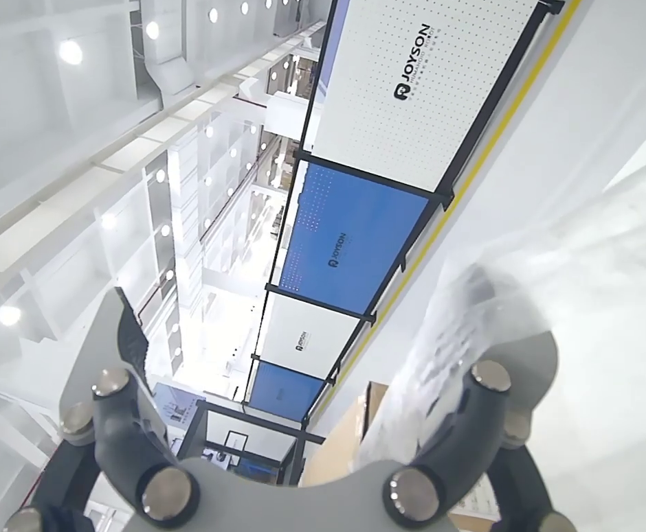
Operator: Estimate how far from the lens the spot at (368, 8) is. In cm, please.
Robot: 163.8
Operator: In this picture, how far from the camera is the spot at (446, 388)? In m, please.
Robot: 0.086
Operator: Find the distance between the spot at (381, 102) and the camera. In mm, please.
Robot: 1886
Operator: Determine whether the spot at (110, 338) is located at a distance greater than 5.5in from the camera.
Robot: No.
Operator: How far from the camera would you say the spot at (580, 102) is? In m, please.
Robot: 1.288
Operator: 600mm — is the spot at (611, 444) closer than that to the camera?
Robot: Yes.
